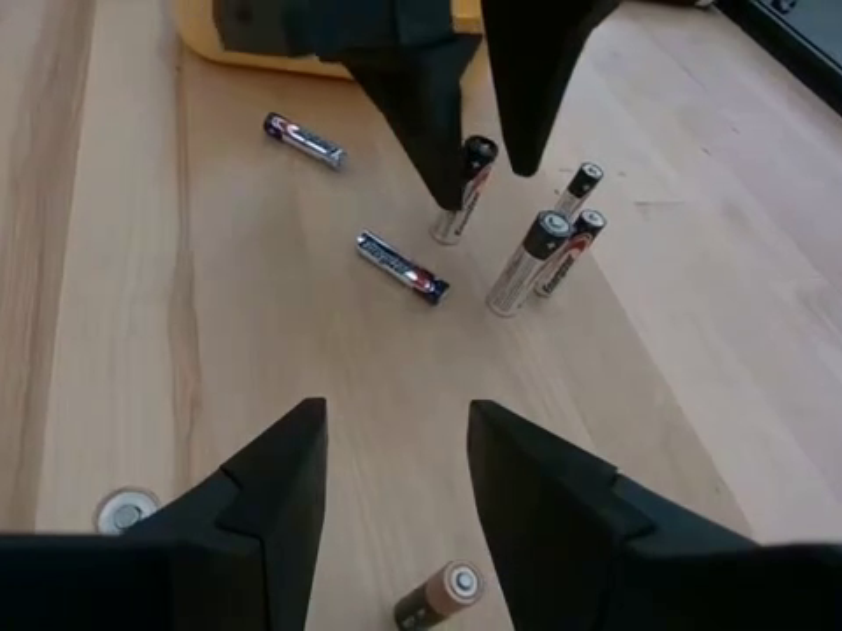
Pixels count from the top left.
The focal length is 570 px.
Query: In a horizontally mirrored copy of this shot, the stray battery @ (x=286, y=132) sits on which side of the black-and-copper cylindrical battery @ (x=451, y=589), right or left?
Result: right
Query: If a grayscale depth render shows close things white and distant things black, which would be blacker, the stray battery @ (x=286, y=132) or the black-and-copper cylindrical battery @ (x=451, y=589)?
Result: the stray battery
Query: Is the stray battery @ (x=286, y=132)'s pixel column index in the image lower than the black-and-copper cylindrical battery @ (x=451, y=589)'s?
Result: yes
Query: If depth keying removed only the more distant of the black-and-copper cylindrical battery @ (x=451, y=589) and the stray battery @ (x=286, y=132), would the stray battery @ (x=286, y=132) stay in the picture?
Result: no
